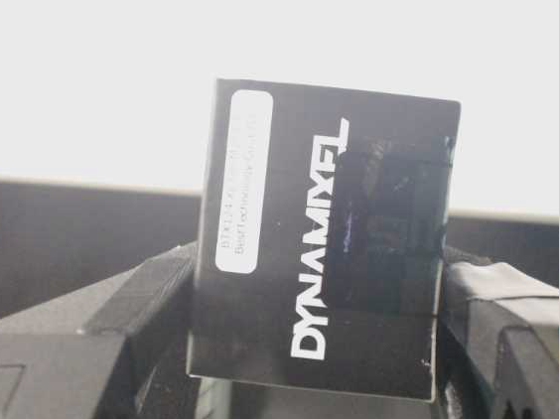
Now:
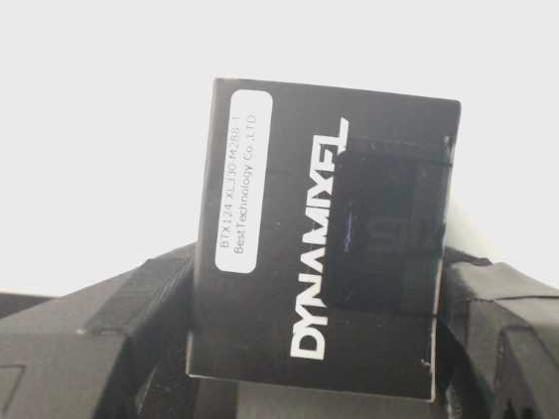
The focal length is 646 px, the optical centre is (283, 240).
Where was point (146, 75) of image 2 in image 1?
[236, 26]
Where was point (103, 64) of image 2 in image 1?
[202, 17]
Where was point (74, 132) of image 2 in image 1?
[178, 67]
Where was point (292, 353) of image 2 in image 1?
moved
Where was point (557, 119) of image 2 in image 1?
[543, 63]
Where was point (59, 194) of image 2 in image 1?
[163, 114]
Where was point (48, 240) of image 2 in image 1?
[153, 149]
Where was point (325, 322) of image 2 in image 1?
moved
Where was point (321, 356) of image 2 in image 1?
moved
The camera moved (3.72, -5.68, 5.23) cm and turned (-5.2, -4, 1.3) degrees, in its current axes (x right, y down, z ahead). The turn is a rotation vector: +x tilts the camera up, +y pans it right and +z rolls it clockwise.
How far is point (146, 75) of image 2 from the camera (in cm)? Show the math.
Same point in image 1: (236, 26)
Lens distortion: small
With the camera's turn undone = (236, 26) rotated by (5.2, 4, -1.3) degrees = (275, -40)
Shift in x = 275 - 146 = 129 px
Pixels from centre = 275 - 283 = -8 px
Depth = (focal length × move right - pixels from centre × move ahead) / shift = (646 × 3.72 - (-8) × 5.23) / 129 = (2403.12 - (-41.84)) / 129 = 2444.96 / 129 = 19.0 cm
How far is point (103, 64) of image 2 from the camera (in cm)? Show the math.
Same point in image 1: (202, 17)
Lens distortion: small
With the camera's turn undone = (202, 17) rotated by (5.2, 4, -1.3) degrees = (240, -48)
Shift in x = 240 - 103 = 137 px
Pixels from centre = 240 - 283 = -43 px
Depth = (focal length × move right - pixels from centre × move ahead) / shift = (646 × 3.72 - (-43) × 5.23) / 137 = (2403.12 - (-224.89)) / 137 = 2628.01 / 137 = 19.2 cm
